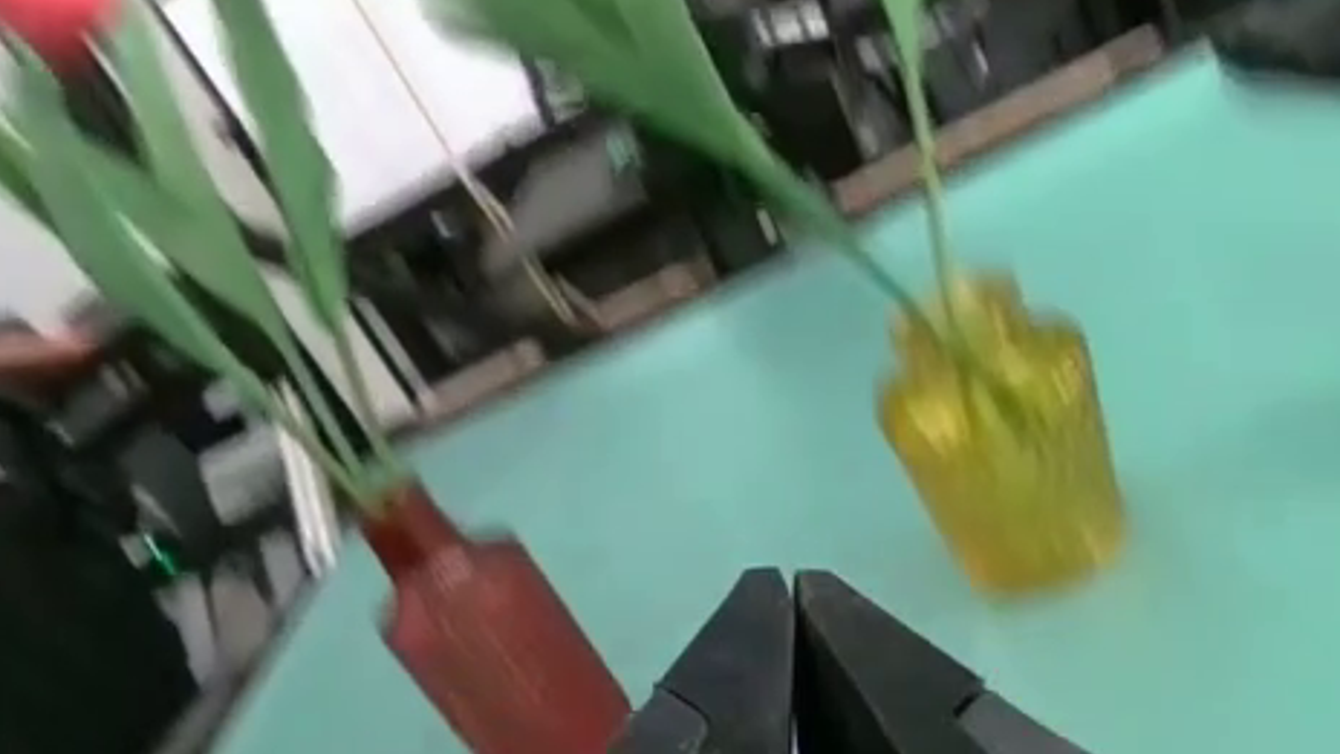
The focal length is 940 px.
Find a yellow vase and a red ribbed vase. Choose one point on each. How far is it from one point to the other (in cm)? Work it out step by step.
Yellow vase: pixel (1009, 472), depth ≈ 29.7 cm
Red ribbed vase: pixel (489, 645), depth ≈ 31.9 cm
Gap in the image plane ≈ 18.0 cm
Depth gap = 31.9 - 29.7 = 2.2 cm
Total distance = √(gap in the image plane² + depth gap²) = √(18.0² + 2.2²) = 18.1 cm
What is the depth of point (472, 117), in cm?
311.3
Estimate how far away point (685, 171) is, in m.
0.69
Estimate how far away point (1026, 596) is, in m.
0.33
